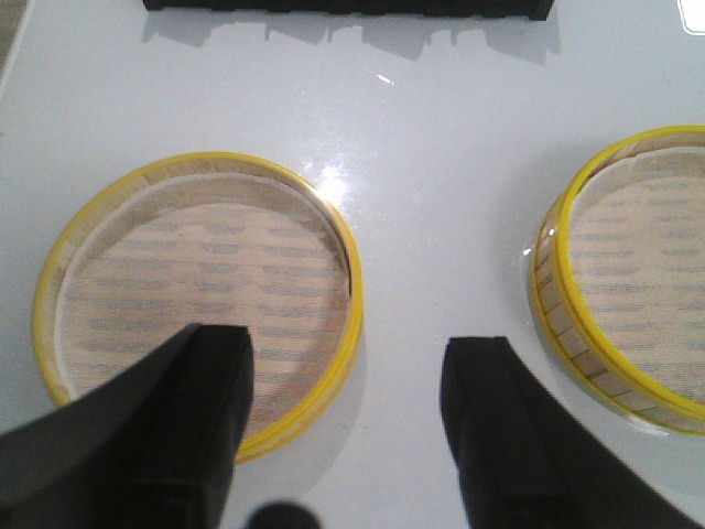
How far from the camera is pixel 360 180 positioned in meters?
0.47

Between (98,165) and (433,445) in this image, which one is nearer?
(433,445)

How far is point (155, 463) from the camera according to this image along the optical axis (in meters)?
0.08

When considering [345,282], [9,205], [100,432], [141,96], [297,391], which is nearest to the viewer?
[100,432]

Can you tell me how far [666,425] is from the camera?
1.209 feet

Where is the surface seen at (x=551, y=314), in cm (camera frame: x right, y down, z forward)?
(14.1, 5.3, 38.8)

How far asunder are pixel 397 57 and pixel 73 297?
35.1 centimetres

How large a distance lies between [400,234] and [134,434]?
37.9 centimetres

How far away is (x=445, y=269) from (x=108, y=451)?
1.243 feet

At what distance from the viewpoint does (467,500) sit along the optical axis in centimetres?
9.3

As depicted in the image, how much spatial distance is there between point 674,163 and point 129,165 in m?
0.45

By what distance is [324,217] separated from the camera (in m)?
0.41

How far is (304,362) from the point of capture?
38.7 centimetres

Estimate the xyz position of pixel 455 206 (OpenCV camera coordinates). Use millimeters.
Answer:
(86, -28, 457)

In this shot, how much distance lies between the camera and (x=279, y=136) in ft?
1.61

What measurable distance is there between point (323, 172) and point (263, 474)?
0.25 metres

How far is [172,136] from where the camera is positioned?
1.614ft

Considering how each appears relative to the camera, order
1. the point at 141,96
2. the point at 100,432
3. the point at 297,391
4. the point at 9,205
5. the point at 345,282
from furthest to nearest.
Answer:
1. the point at 141,96
2. the point at 9,205
3. the point at 345,282
4. the point at 297,391
5. the point at 100,432

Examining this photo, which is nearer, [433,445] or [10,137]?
[433,445]

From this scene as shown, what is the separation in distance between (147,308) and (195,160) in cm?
11.9

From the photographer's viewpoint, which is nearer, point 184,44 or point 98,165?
point 98,165

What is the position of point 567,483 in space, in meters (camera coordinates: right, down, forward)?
(0.029, 0.033, 0.073)

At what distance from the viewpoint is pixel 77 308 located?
1.341 feet
